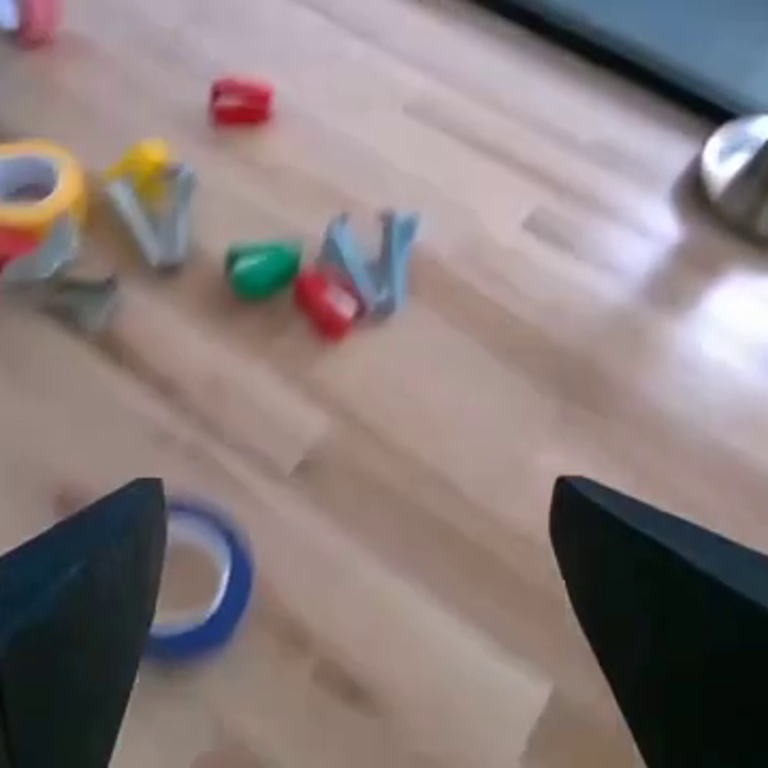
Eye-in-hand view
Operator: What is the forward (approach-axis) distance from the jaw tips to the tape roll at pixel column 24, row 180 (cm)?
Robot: 30.3
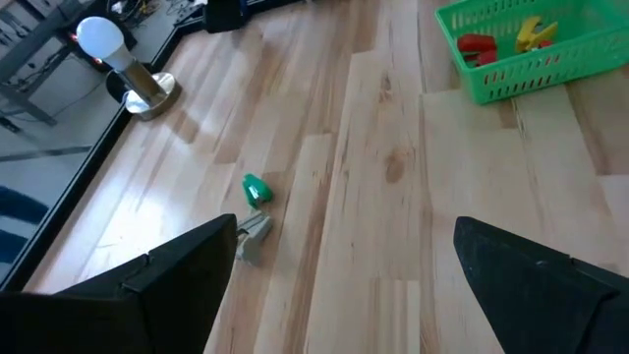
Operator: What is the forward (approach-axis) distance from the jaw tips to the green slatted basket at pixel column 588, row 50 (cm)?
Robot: 19.4
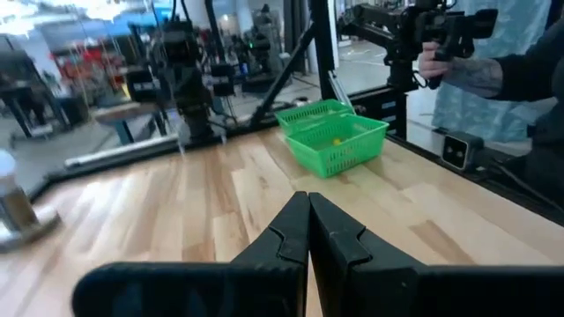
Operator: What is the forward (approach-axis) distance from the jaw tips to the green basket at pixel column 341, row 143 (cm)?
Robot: 35.4
